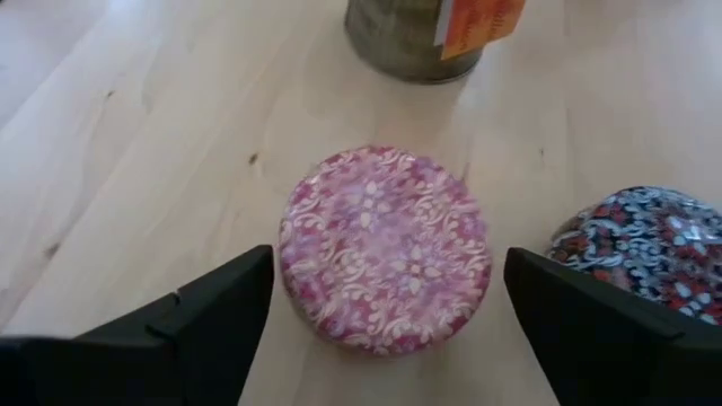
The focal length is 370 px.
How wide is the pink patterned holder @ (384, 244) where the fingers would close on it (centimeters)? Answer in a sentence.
Edge to edge, the pink patterned holder @ (384, 244) spans 6.0cm.
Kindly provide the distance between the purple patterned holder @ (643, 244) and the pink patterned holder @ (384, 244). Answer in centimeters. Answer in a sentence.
The direct distance between the purple patterned holder @ (643, 244) and the pink patterned holder @ (384, 244) works out to 8.0cm.
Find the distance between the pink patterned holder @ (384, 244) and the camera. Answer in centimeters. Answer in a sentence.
The pink patterned holder @ (384, 244) is at a depth of 10.2cm.
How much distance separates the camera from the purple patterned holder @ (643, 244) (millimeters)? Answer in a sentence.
The purple patterned holder @ (643, 244) is at a depth of 111mm.
